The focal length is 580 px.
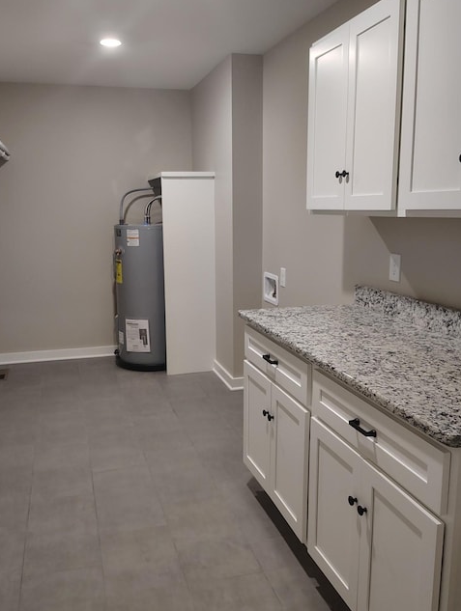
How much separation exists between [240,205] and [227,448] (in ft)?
5.88

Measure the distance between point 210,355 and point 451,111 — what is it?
133 inches

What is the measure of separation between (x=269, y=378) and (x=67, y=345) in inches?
128

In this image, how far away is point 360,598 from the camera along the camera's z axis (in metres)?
1.77

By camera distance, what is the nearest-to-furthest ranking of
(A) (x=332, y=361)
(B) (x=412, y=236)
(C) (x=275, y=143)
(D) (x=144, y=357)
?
(A) (x=332, y=361) → (B) (x=412, y=236) → (C) (x=275, y=143) → (D) (x=144, y=357)

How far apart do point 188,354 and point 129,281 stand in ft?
2.61

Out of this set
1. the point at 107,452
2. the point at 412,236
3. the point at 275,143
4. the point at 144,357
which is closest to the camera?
the point at 412,236

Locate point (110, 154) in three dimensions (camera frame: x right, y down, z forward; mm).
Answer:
(-1069, -1342, 5105)

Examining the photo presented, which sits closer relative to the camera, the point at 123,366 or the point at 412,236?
the point at 412,236

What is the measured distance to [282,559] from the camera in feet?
7.67

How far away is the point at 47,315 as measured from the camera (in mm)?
5149

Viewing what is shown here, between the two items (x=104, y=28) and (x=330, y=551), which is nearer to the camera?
(x=330, y=551)

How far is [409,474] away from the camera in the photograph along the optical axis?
1497 mm

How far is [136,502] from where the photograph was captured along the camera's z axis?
2776 mm

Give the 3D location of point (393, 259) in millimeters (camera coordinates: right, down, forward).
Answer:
(741, -210, 2648)

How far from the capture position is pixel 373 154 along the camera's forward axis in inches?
86.0

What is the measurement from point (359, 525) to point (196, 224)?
3282mm

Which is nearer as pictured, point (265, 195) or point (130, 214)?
point (265, 195)

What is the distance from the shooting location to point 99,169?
16.7 ft

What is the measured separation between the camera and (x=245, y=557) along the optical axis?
2.35 m

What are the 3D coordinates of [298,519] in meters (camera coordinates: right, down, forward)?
(0.26, 0.83, 2.23)

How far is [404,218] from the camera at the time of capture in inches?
102

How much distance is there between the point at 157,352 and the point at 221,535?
2.54 m
